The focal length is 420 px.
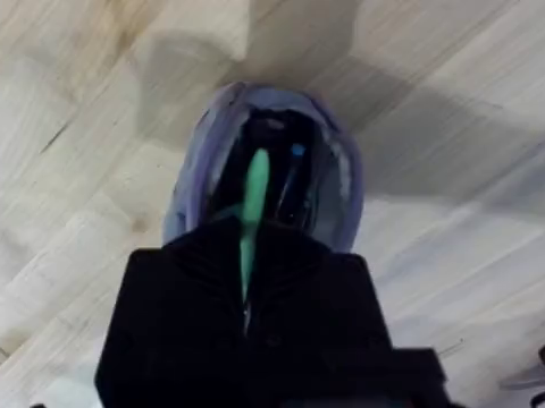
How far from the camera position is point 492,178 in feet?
0.929

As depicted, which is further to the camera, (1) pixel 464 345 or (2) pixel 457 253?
(1) pixel 464 345

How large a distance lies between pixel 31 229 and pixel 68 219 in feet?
0.110

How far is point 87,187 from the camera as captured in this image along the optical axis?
29.0 centimetres

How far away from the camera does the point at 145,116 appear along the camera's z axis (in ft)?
0.870

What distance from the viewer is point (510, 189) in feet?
0.942

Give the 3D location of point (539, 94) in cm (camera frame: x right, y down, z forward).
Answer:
(15.8, -6.5, 25.8)

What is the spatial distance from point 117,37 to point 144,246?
15.0 centimetres

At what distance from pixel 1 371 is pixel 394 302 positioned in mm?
365

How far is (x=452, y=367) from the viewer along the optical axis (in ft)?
1.194

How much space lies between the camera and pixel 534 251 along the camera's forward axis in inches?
12.15

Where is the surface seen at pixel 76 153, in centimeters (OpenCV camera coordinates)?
(-13.5, -3.5, 27.8)

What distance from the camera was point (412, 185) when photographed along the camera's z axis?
28.6 centimetres

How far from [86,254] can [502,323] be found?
33.0cm

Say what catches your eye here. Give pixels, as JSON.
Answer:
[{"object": "bag", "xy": [330, 170]}, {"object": "pen", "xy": [256, 194]}]

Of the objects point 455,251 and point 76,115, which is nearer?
point 76,115

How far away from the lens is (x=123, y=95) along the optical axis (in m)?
0.259
